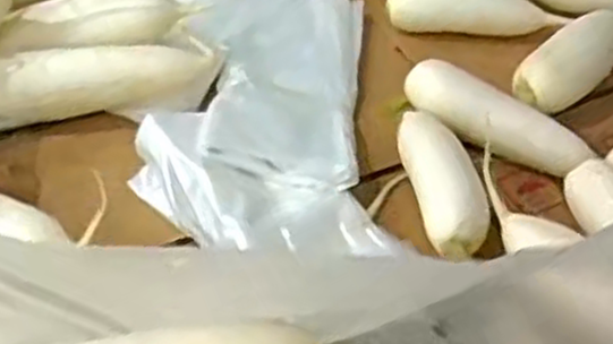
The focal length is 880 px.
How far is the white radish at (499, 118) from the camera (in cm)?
74.2
